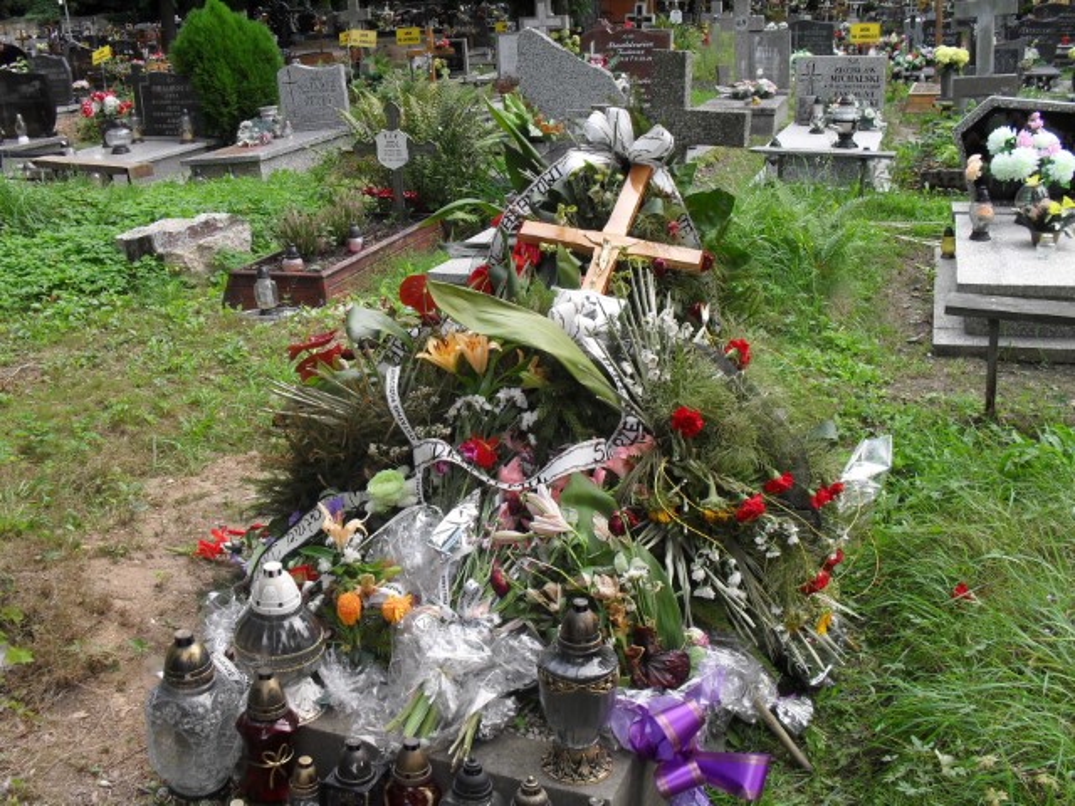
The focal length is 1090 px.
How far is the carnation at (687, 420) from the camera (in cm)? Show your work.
Edges: (670, 422), (704, 422)
Actual size ~ 8.8 cm
Size in pixels = 704 - 670 = 34 px
Distance = focal length * actual size / size in pixels = 1090 * 8.8 / 34 = 282.1 cm
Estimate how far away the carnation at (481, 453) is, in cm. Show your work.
Edges: (459, 451), (498, 451)
Actual size ~ 9.0 cm
Size in pixels = 498 - 459 = 39 px
Distance = focal length * actual size / size in pixels = 1090 * 9.0 / 39 = 251.5 cm
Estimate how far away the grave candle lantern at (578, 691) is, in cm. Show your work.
Edges: (579, 596), (579, 785)
Actual size ~ 31.6 cm
Size in pixels = 785 - 596 = 189 px
Distance = focal length * actual size / size in pixels = 1090 * 31.6 / 189 = 182.2 cm
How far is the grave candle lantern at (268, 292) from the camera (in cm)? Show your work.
Edges: (260, 265), (269, 313)
Actual size ~ 25.2 cm
Size in pixels = sqrt((269 - 260)**2 + (313 - 265)**2) = 49 px
Distance = focal length * actual size / size in pixels = 1090 * 25.2 / 49 = 560.6 cm
